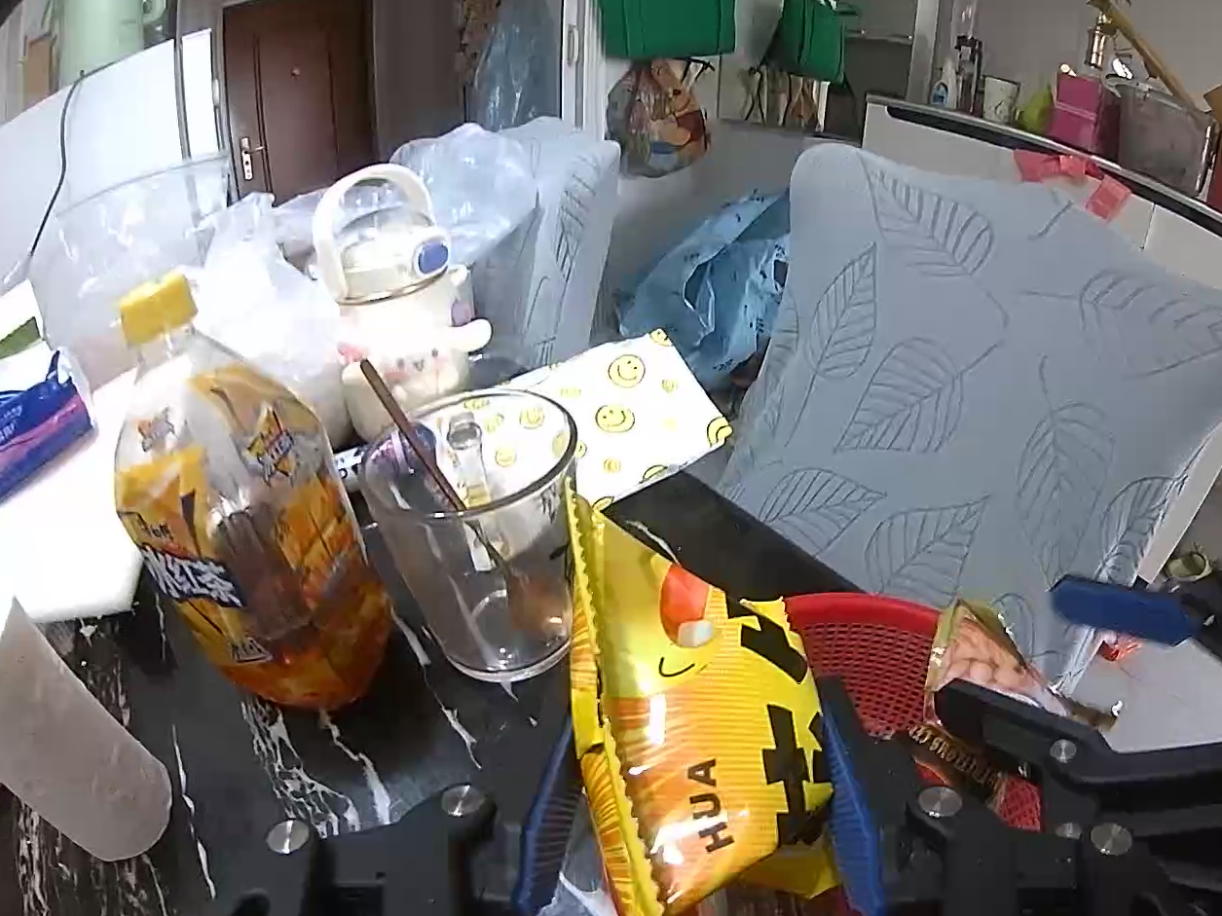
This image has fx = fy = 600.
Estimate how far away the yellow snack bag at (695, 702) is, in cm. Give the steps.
Actual size ≈ 4.1 cm
Edges: (574, 730), (811, 676)
Size in pixels = √((811 − 574)² + (730 − 676)²) = 243 px
Depth = focal length × actual size ÷ size in pixels = 600 × 4.1 ÷ 243 = 10.1 cm
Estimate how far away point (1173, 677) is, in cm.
113.3
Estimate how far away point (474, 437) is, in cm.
25.2
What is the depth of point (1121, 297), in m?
0.367
